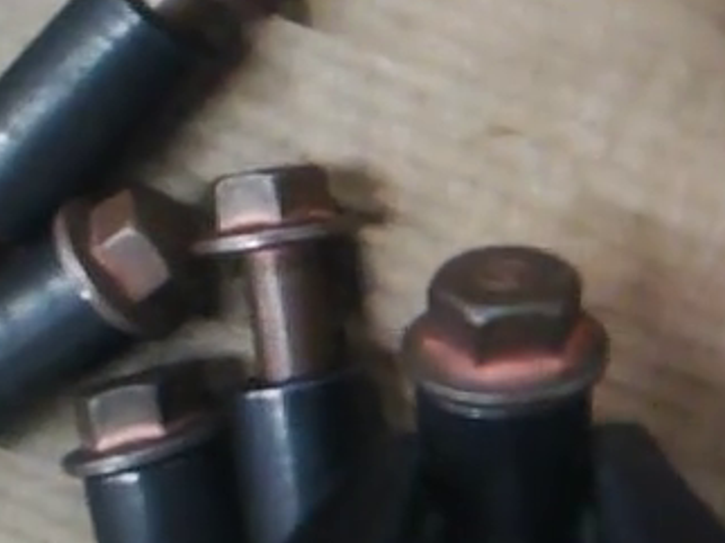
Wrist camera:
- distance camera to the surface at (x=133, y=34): 0.138 meters
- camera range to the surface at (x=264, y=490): 0.139 meters
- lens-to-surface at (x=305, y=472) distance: 0.138 meters
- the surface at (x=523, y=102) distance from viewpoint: 0.143 meters
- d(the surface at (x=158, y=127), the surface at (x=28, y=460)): 0.051 meters
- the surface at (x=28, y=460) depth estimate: 0.165 meters
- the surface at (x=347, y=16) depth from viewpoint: 0.149 meters
